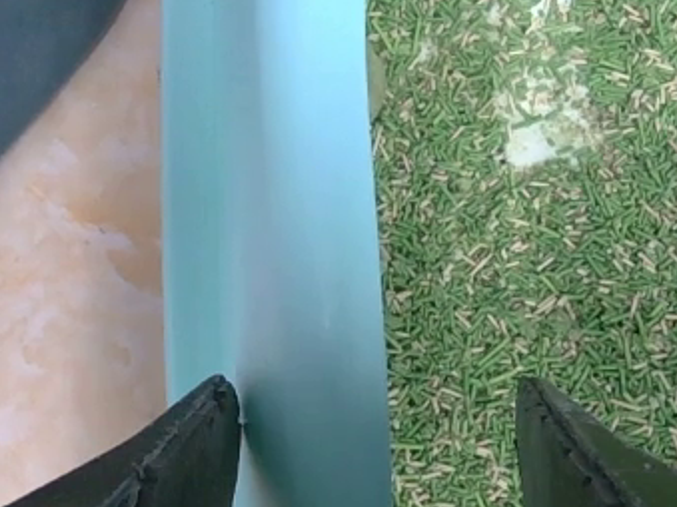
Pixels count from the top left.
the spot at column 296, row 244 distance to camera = 11.8 cm.
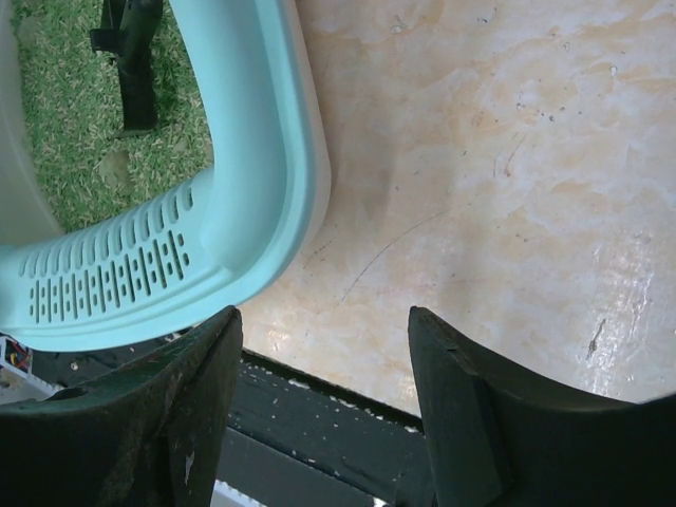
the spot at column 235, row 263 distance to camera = 22.1 cm.
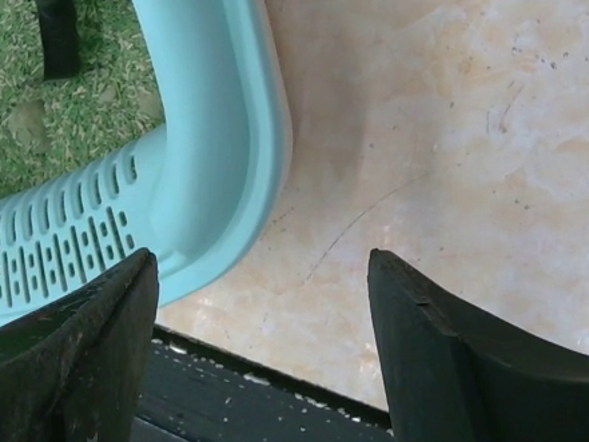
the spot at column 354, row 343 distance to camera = 32.9 cm.
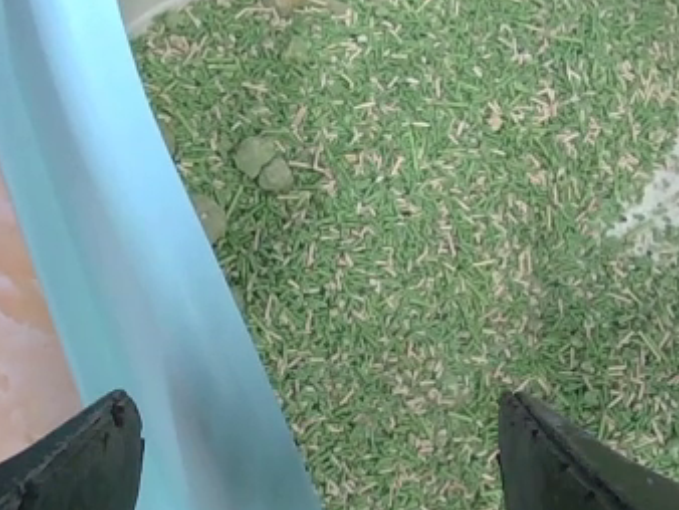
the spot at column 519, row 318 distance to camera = 32.5 cm.
